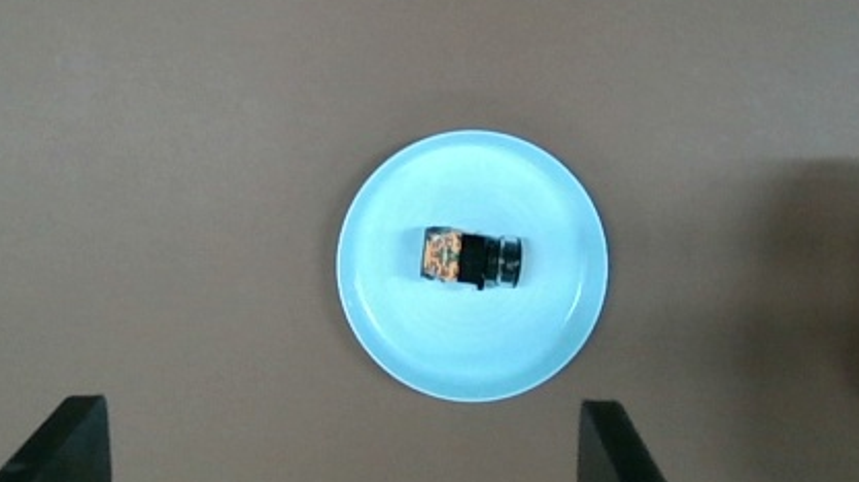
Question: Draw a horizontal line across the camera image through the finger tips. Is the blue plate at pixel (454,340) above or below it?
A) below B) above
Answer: B) above

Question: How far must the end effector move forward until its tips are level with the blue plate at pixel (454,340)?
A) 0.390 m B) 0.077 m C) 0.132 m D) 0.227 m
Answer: A) 0.390 m

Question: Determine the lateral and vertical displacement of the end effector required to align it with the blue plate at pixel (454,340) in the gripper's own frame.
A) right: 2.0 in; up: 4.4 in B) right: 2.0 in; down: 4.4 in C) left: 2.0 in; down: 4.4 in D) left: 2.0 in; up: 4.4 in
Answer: B) right: 2.0 in; down: 4.4 in

